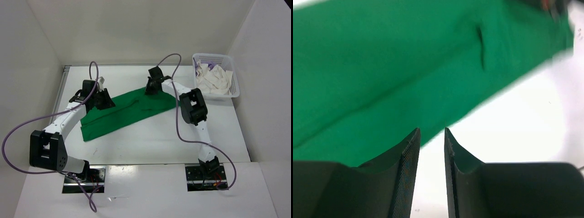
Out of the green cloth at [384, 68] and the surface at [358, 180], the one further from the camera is the green cloth at [384, 68].
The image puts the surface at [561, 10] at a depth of 9.5 inches.
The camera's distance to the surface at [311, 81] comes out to 8.2 inches.
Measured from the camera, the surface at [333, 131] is 9.2 inches away.
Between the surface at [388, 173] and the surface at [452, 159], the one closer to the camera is the surface at [388, 173].
